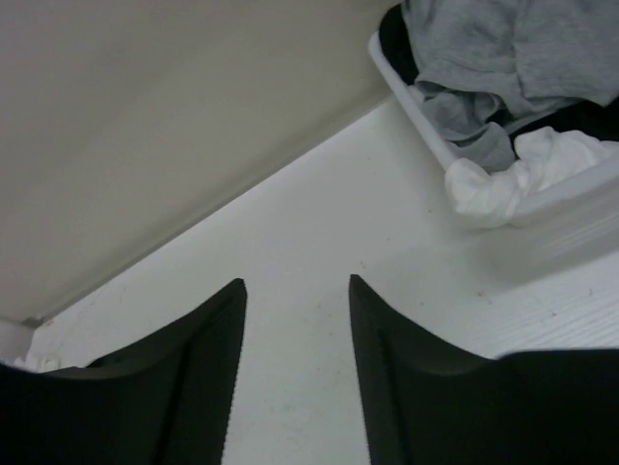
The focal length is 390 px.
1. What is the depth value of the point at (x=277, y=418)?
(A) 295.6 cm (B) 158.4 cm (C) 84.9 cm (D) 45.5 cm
D
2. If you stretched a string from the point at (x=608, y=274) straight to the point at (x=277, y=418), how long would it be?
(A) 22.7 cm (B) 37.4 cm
B
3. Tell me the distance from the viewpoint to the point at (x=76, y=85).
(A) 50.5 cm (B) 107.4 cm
A
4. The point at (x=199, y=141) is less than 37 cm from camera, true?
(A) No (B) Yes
A
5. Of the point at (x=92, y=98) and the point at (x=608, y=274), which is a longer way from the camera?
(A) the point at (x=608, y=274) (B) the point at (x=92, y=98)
B
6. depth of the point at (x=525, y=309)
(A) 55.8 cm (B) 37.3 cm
B
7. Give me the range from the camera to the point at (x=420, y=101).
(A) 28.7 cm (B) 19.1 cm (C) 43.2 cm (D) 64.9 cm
C
